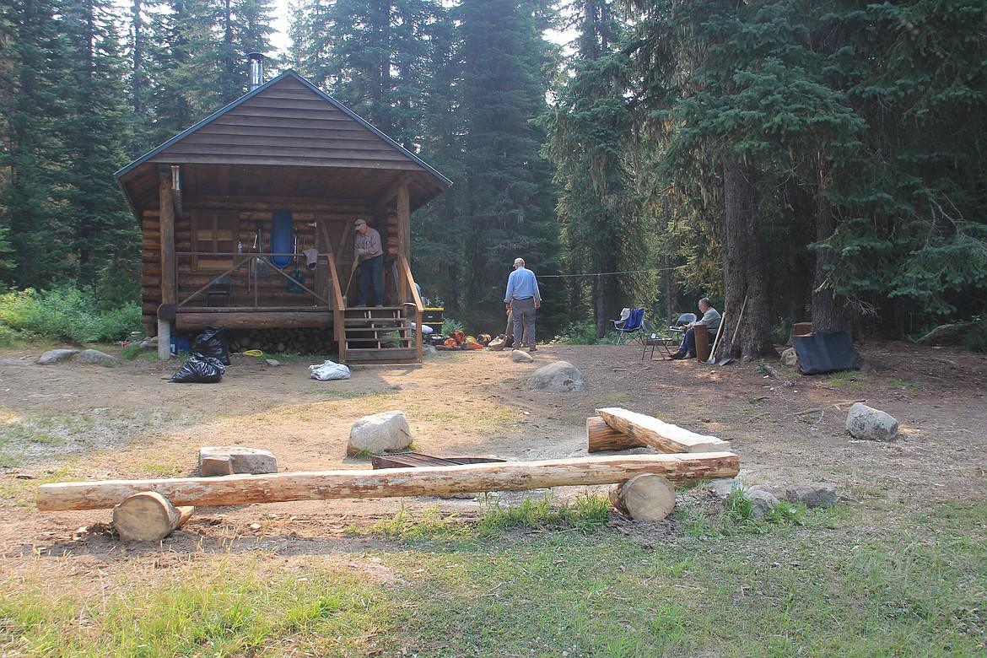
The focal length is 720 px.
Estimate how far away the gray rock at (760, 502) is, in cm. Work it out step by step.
Edges: (746, 489), (767, 512)
True size ~ 20.2 cm
Size in pixels = sqrt((767 - 746)**2 + (512 - 489)**2) = 31 px
Depth = focal length * true size / size in pixels = 720 * 20.2 / 31 = 469.2 cm
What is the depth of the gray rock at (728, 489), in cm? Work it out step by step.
Edges: (713, 493), (739, 479)
True size ~ 20.9 cm
Size in pixels = sqrt((739 - 713)**2 + (493 - 479)**2) = 30 px
Depth = focal length * true size / size in pixels = 720 * 20.9 / 30 = 501.6 cm
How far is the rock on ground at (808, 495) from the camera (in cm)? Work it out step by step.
Edges: (785, 495), (837, 495)
True size ~ 35.3 cm
Size in pixels = 837 - 785 = 52 px
Depth = focal length * true size / size in pixels = 720 * 35.3 / 52 = 488.8 cm
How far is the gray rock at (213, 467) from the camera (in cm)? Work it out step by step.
Edges: (198, 466), (231, 464)
True size ~ 24.3 cm
Size in pixels = sqrt((231 - 198)**2 + (466 - 464)**2) = 33 px
Depth = focal length * true size / size in pixels = 720 * 24.3 / 33 = 530.2 cm
